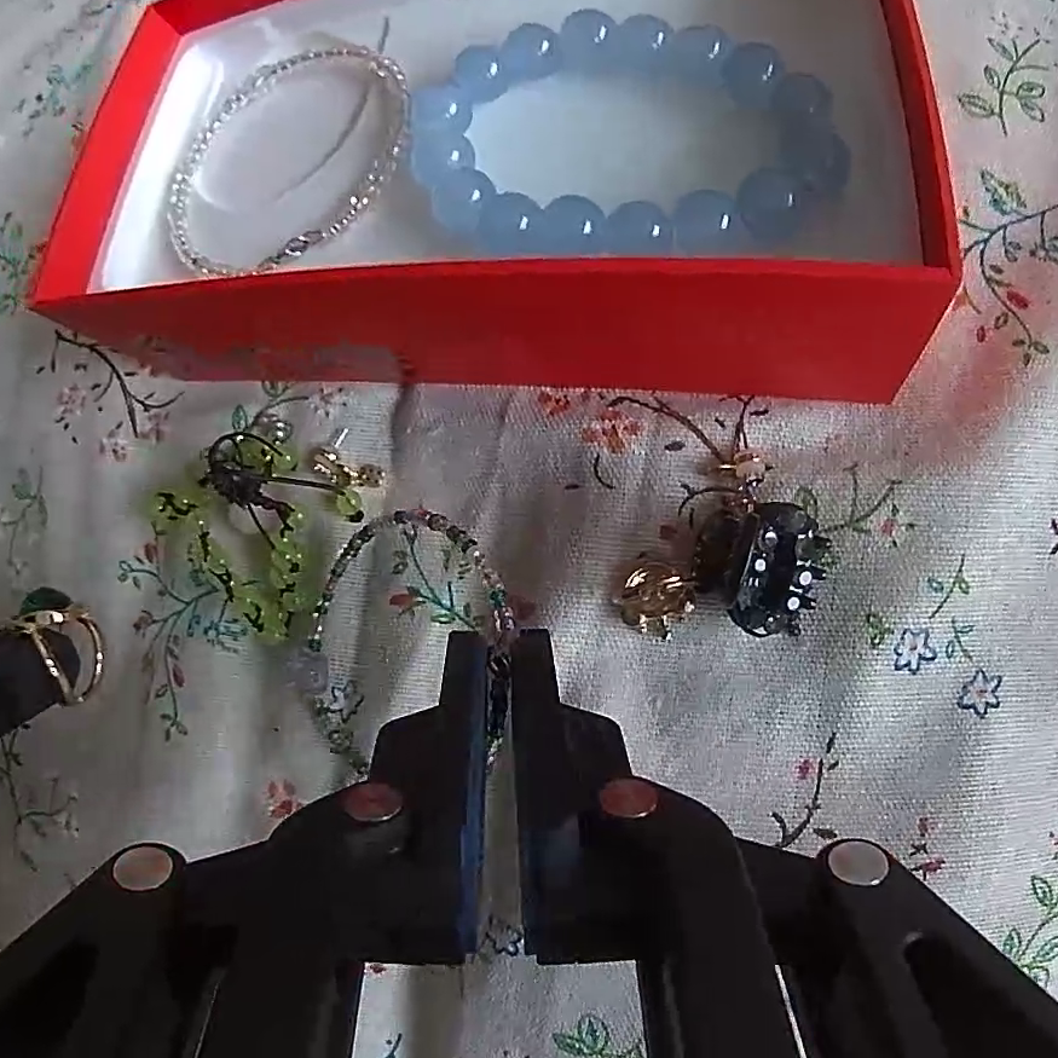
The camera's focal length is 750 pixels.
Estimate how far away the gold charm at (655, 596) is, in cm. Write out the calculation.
Real size ≈ 1.4 cm
Opposite edges: (636, 628), (675, 566)
Size in the image = √((675 - 636)² + (628 - 566)²) = 73 px
Depth = focal length × real size / size in the image = 750 × 1.4 / 73 = 14.4 cm
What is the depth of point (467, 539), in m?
0.16
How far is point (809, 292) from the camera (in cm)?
9.4
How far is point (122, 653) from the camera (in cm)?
17.7
